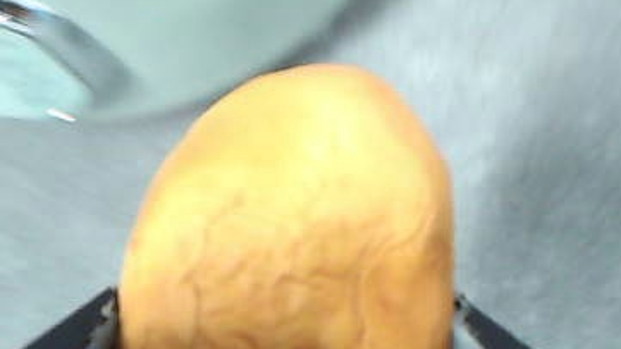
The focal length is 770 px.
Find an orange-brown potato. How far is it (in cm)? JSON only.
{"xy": [284, 289], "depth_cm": 9.7}
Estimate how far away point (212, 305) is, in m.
0.10
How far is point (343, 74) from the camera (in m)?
0.12
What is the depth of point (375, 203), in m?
0.10
